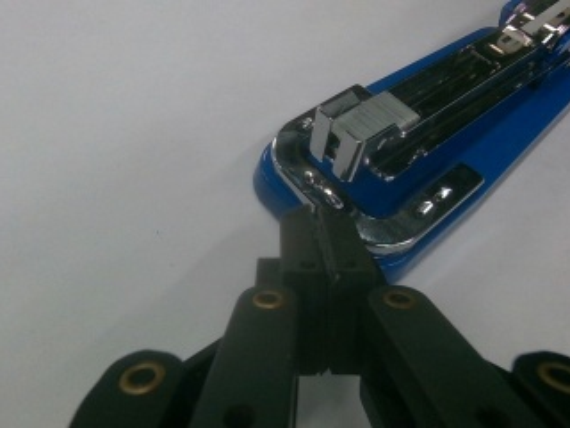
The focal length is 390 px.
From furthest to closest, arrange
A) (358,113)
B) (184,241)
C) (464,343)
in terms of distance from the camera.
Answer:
(184,241) → (358,113) → (464,343)

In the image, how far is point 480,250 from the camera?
121 mm

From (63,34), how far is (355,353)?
0.177 m

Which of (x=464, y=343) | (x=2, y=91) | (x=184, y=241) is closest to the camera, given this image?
(x=464, y=343)

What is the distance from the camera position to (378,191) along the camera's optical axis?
0.358 feet

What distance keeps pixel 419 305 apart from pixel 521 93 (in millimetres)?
114

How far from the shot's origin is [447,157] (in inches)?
4.76

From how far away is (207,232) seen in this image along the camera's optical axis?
0.119 m

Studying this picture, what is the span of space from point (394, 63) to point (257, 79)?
6.0 cm

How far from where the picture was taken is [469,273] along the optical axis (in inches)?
4.61

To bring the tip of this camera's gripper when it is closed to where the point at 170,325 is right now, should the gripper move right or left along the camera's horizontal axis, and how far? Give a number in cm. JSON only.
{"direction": "left", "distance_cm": 3.7}

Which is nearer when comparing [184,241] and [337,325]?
[337,325]

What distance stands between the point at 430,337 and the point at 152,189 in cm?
9.7

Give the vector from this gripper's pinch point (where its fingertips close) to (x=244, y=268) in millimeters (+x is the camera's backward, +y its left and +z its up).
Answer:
(0, 18, -8)

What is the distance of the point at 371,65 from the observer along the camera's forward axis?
16.6 cm

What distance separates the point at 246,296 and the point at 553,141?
14.0 cm

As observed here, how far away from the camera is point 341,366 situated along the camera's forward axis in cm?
7.5

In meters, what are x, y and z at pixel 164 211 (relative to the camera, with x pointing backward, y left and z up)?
(-0.122, 0.038, 0.001)

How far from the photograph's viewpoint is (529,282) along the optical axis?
117 mm

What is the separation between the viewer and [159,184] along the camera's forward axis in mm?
127

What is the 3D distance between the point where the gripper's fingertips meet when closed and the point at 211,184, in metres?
0.038

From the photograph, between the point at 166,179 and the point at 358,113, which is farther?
the point at 166,179

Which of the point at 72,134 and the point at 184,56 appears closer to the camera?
the point at 72,134

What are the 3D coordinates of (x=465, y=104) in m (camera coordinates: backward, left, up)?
(-0.117, -0.054, 0.033)

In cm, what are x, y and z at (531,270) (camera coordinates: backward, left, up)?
(-11.9, -7.5, -1.7)

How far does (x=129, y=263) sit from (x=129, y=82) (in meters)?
0.079

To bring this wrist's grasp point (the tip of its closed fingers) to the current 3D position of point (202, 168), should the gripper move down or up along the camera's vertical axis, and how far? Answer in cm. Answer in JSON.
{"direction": "up", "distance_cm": 2.3}
